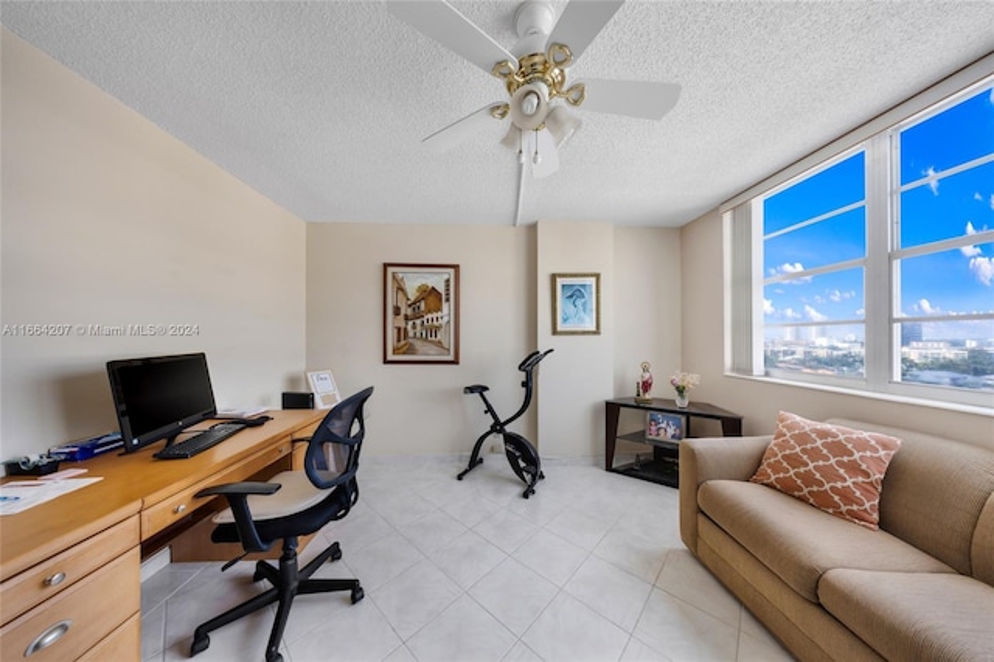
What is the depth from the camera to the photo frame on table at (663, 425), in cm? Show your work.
Opposite edges: (646, 426), (685, 426)
True size parallel to the image plane ≈ 36.3 cm
Size in the image = 685 - 646 = 39 px
Focal length ≈ 310 px
Depth = focal length × true size / size in the image = 310 × 36.3 / 39 = 288.5 cm
